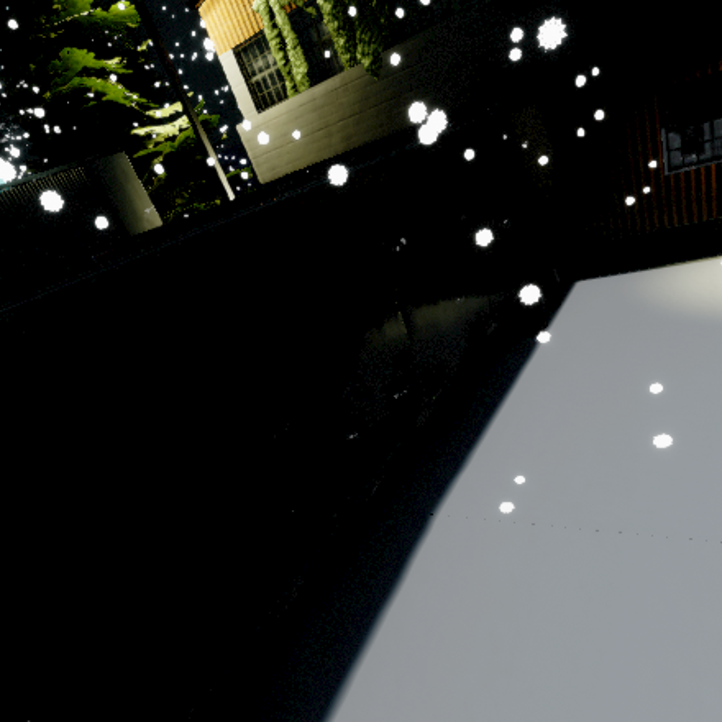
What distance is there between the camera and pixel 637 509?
4984 millimetres

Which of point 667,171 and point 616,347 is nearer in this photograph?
point 616,347

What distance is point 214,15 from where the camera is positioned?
44.0 ft

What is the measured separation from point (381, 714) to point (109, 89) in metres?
14.1

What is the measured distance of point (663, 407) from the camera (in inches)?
254

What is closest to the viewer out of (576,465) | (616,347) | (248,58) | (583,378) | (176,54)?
(576,465)

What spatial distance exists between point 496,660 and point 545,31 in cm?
430

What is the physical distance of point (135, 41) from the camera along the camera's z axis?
3326 centimetres

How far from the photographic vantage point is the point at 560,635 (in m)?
4.07

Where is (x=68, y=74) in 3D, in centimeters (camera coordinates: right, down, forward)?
(-692, -667, 1328)

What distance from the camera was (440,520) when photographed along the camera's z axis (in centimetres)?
577

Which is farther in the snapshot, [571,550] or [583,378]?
[583,378]

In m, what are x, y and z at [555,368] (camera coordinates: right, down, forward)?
(3.13, 0.17, 8.41)

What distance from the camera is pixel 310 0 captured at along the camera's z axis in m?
12.2

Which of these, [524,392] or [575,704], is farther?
[524,392]

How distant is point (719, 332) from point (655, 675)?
5952 mm

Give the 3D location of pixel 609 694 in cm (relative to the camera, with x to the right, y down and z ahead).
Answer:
(180, 242, 355)

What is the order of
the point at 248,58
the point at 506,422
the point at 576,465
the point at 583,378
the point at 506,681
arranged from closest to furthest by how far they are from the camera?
the point at 506,681, the point at 576,465, the point at 506,422, the point at 583,378, the point at 248,58

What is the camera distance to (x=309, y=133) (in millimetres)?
13545

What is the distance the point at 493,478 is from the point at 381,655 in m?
2.54

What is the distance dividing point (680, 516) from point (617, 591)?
3.53ft

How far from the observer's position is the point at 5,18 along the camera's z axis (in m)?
12.7

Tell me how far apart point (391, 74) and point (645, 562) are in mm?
11005
